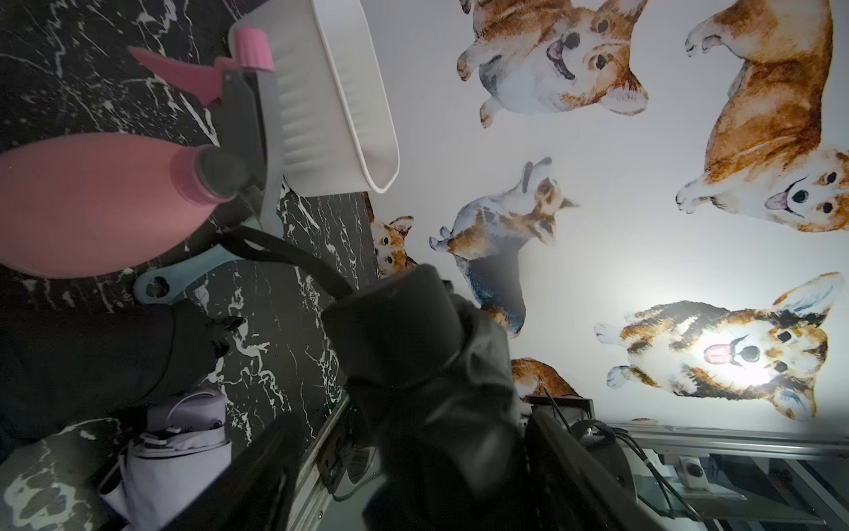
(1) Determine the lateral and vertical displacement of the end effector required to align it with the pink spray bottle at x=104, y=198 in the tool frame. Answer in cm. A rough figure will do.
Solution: left: 16cm and up: 5cm
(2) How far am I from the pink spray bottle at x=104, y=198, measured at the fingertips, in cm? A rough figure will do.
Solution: 19cm
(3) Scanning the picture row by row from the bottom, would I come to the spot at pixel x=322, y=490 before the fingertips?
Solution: yes
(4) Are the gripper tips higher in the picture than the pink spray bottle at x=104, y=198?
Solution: no
